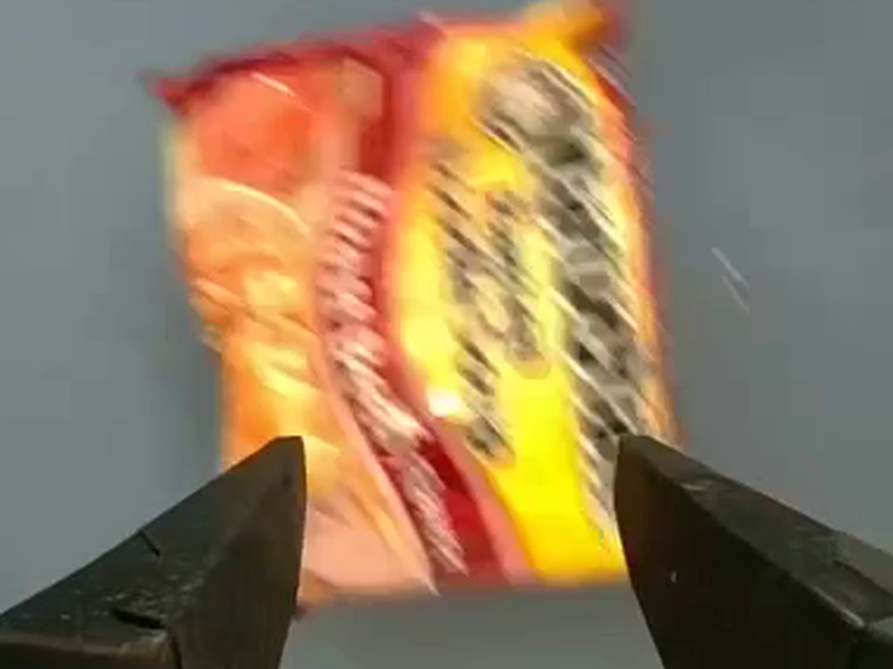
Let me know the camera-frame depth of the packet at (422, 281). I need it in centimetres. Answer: 15.5
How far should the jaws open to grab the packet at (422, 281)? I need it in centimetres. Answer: 9.3
